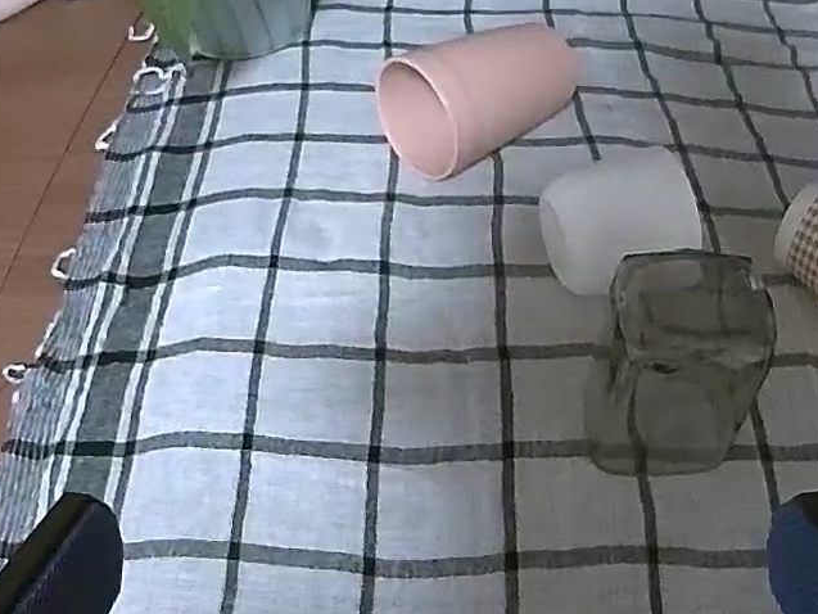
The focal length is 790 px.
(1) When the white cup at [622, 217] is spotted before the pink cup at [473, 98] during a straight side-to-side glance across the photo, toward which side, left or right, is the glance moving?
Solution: Left
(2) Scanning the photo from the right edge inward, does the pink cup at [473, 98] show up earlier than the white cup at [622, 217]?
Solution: No
